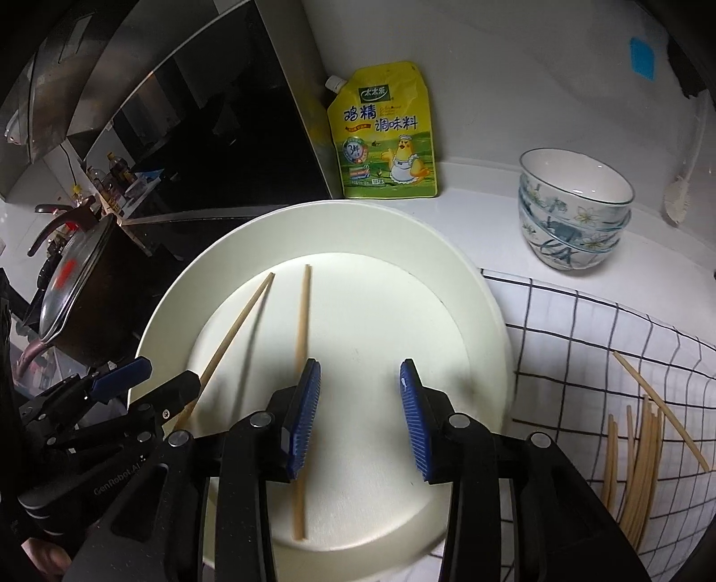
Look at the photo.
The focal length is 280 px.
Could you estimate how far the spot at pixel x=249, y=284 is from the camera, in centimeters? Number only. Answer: 27.6
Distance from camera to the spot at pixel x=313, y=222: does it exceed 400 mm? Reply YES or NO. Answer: NO
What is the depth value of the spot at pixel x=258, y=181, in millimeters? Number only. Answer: 346
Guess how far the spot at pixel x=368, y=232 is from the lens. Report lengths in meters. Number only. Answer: 0.232
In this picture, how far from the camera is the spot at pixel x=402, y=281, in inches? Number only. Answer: 9.3
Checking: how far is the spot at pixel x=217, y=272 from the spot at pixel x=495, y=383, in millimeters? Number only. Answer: 262
